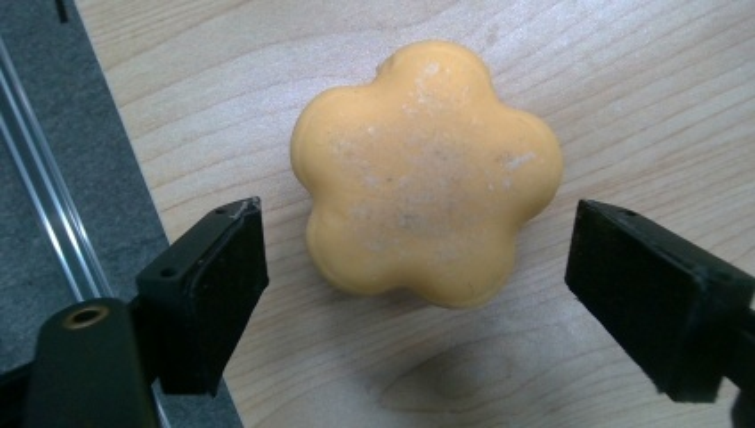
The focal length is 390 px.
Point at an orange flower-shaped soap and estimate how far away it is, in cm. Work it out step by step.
Location: (426, 175)
Endpoints: (323, 91), (508, 272)
Size in pixels = √((508 − 323)² + (272 − 91)²) = 259 px
Real size ≈ 5.8 cm
Depth = focal length × real size / size in pixels = 390 × 5.8 / 259 = 8.7 cm
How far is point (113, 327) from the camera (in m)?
0.060
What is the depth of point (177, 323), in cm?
6.6
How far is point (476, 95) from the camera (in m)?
0.083
